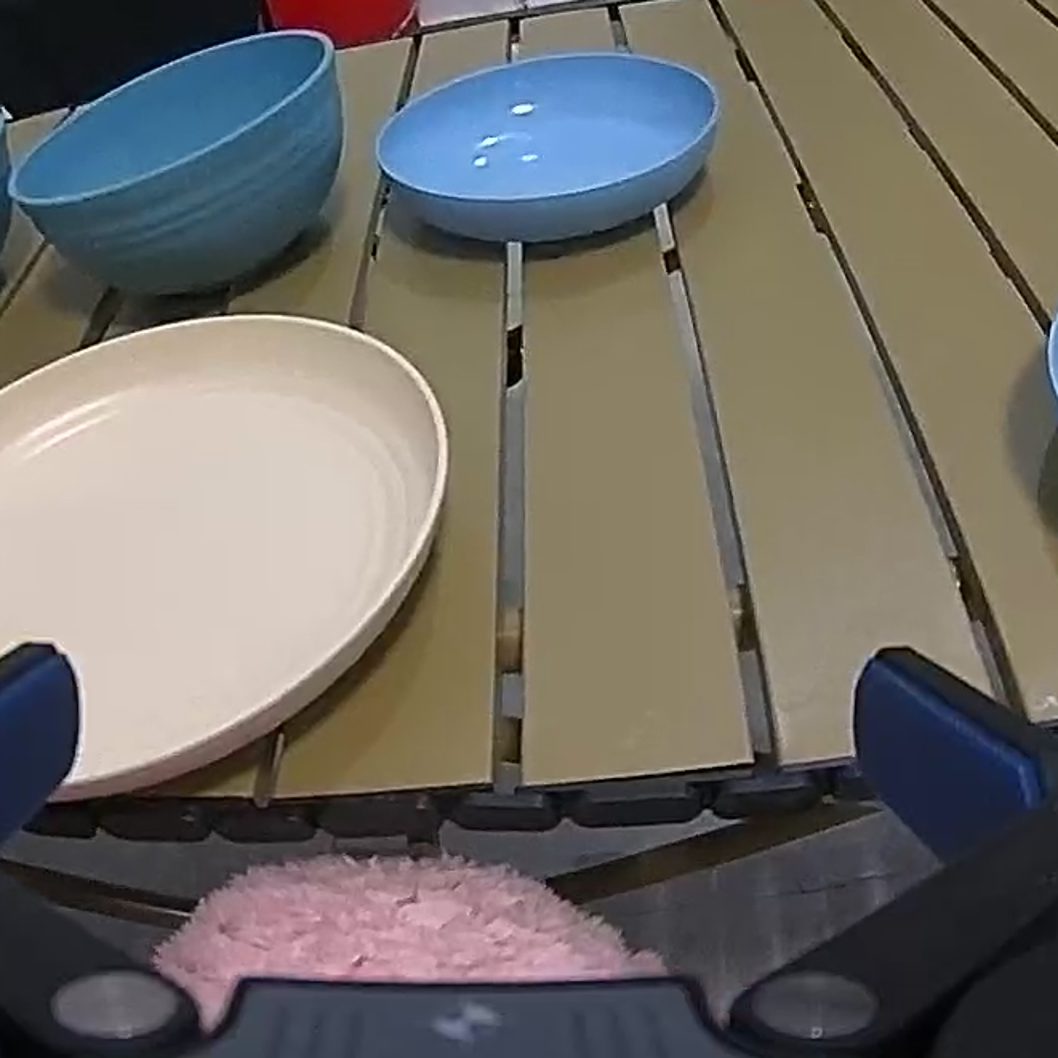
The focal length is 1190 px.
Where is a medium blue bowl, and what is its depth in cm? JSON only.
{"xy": [205, 164], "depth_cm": 41.8}
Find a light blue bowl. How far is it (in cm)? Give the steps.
Pixel: (533, 149)
Edges: (380, 167), (714, 130)
Apparent span = √((714 - 380)² + (167 - 130)²) = 336 px
Actual span ≈ 13.9 cm
Depth = focal length · actual span / apparent span = 1190 · 13.9 / 336 = 49.2 cm
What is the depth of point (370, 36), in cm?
171.8
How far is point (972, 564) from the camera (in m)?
0.29
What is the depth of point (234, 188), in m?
0.43
